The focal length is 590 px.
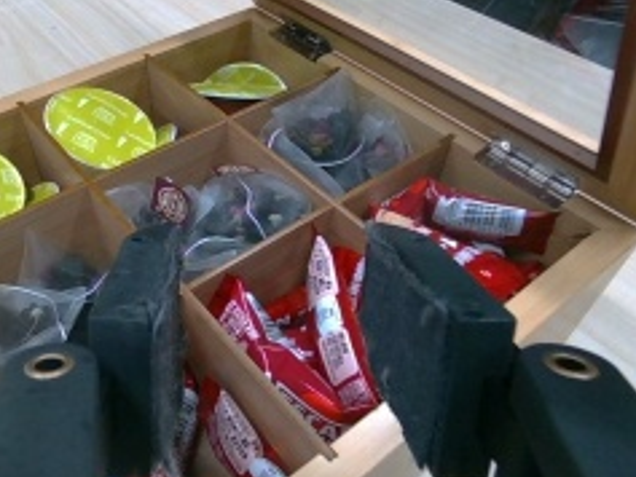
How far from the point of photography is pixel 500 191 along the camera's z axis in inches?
9.89

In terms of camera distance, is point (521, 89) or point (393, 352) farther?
point (521, 89)

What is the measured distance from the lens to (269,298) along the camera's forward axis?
0.744ft

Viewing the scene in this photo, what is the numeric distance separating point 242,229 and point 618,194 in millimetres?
141

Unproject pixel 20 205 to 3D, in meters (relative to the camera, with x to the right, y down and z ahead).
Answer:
(-0.129, -0.015, 0.237)

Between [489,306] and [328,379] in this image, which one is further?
[328,379]

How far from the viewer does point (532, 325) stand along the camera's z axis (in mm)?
198

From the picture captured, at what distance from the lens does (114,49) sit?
0.431 metres

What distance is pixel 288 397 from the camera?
0.579 ft

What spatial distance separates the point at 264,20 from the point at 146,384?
29.4 cm

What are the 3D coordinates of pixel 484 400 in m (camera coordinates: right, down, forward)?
(0.020, 0.020, 0.076)

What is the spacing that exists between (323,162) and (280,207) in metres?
0.048

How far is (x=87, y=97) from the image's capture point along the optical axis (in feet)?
0.877

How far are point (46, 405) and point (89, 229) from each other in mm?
186

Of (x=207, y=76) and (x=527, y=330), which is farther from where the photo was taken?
(x=207, y=76)

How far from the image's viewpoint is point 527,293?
0.206m

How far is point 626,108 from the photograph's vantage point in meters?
0.219

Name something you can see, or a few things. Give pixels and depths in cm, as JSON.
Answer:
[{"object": "red packets", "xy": [312, 352], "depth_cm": 19.5}]
